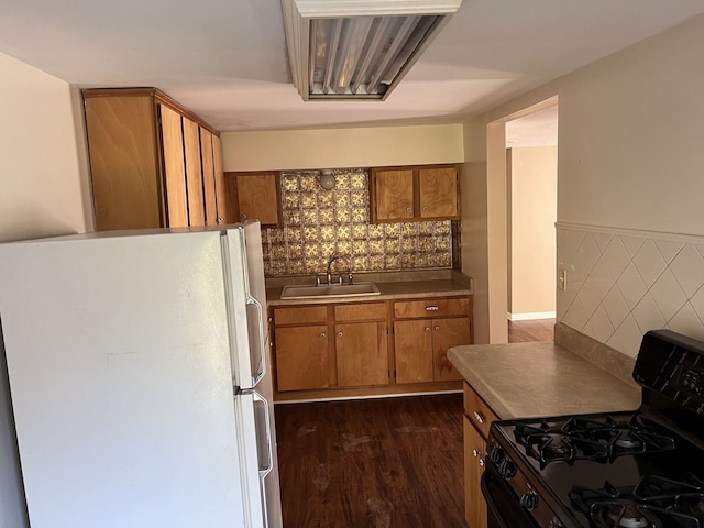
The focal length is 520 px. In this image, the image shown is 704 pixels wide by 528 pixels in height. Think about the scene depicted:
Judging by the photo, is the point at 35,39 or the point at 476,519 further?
the point at 476,519

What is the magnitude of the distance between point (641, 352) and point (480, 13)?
1190 millimetres

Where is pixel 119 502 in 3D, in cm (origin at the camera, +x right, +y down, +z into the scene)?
(-64, 65, 142)

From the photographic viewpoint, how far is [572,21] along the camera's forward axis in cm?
162

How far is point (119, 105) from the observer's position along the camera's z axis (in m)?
2.25

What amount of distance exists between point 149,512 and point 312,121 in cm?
279

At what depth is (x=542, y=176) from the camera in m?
5.97

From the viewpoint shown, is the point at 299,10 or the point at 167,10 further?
the point at 167,10

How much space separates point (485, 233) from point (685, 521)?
2730 millimetres

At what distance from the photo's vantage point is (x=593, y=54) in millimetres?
2021

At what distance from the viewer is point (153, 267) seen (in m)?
1.35

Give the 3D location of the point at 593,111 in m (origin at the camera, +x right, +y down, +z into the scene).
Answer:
(1.01, -0.64, 2.17)

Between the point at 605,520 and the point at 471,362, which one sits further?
the point at 471,362

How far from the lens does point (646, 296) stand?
6.11 feet

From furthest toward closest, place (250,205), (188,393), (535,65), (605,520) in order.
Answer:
(250,205)
(535,65)
(188,393)
(605,520)

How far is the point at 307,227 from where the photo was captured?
452 centimetres

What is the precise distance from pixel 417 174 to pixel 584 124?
2.08 m

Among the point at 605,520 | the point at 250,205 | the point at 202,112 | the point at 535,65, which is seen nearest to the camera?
the point at 605,520

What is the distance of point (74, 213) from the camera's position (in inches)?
82.1

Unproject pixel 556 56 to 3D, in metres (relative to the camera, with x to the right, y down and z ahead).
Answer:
(0.81, -0.82, 2.04)

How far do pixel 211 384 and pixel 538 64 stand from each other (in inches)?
71.2

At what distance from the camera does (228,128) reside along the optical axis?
3785 millimetres

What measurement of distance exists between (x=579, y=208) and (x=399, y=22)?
1.38m
